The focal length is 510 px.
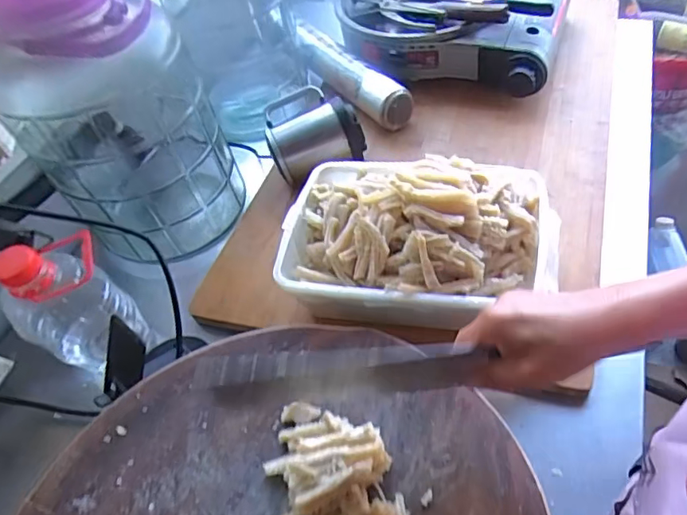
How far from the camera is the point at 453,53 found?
0.831 m

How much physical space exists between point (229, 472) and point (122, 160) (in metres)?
0.376

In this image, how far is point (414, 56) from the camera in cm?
84.6

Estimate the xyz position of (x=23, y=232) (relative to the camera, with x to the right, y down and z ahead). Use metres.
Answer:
(-0.306, -0.022, 0.558)

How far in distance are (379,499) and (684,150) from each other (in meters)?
1.342

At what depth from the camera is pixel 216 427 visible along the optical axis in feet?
1.691

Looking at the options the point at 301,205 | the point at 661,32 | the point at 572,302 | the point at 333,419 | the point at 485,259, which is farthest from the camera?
the point at 661,32

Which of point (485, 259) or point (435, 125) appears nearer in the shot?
point (485, 259)

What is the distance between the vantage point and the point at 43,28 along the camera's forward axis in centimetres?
54.5

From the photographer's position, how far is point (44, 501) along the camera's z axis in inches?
19.77

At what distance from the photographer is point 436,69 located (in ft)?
2.802

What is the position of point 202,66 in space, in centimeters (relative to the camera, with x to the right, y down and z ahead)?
(-20.1, -28.3, 82.8)

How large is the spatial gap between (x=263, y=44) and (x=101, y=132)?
0.324 meters

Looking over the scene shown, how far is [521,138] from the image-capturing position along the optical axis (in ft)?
2.567

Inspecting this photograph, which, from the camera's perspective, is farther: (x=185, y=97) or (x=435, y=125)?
(x=435, y=125)

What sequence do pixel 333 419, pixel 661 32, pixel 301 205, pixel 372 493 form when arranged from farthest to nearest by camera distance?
pixel 661 32 > pixel 301 205 > pixel 333 419 > pixel 372 493

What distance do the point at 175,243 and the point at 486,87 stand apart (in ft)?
1.778

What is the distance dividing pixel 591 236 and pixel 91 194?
0.618m

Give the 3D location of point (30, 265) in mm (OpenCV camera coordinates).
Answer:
(-294, 10, 545)

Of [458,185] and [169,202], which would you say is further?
[169,202]

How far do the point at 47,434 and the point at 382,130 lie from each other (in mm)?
618

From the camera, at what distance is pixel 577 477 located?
0.476m

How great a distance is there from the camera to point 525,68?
77.4cm
